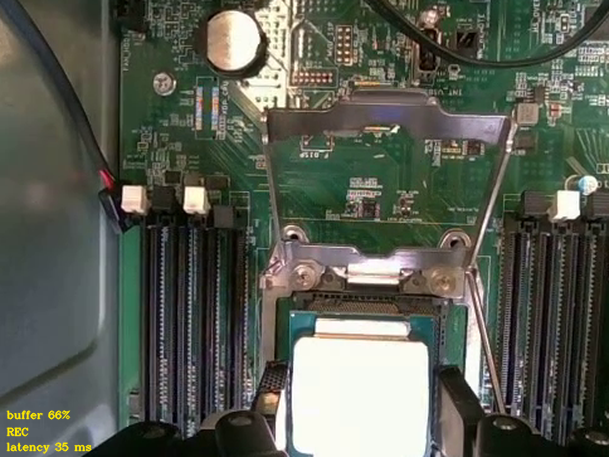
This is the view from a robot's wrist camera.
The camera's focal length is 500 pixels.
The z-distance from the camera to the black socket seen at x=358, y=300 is 166 mm.
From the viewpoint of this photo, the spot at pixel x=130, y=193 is 160 mm away.
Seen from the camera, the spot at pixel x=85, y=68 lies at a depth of 160 mm.
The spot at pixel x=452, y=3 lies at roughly 165 mm from the camera.
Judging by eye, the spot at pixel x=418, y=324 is 146 mm from the camera.
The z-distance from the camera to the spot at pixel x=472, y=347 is 169 mm.
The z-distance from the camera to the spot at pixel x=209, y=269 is 175 mm.
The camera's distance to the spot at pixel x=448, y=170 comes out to 168 mm.
